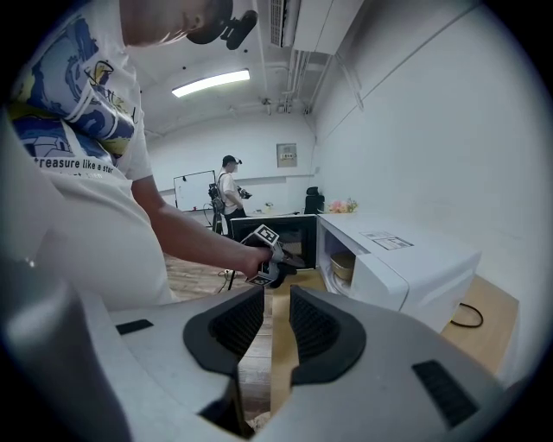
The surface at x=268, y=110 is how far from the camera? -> The surface at x=268, y=110 is at a depth of 247 cm.
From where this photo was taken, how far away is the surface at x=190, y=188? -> Judging by eye, the surface at x=190, y=188 is 282 cm from the camera.
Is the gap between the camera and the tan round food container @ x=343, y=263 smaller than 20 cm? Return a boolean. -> false
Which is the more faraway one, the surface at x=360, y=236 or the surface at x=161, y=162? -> As for the surface at x=360, y=236 and the surface at x=161, y=162, the farther away is the surface at x=161, y=162.
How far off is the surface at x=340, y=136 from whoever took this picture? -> Relative to the camera, the surface at x=340, y=136 sits at a depth of 167 cm.
